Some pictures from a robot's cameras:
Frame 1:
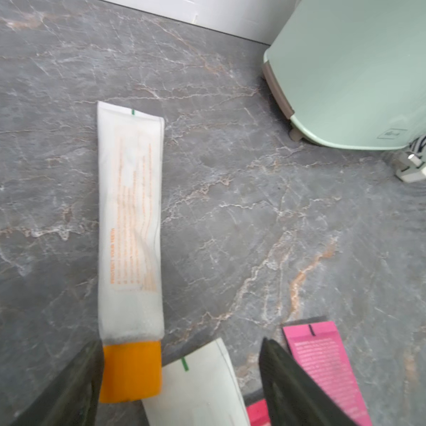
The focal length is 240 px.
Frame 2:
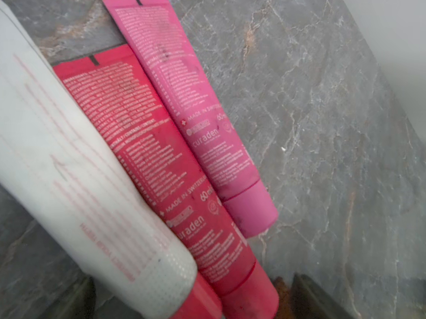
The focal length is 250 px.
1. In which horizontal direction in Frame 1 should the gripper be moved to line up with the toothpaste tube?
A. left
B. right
A
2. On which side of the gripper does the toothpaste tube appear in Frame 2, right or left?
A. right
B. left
B
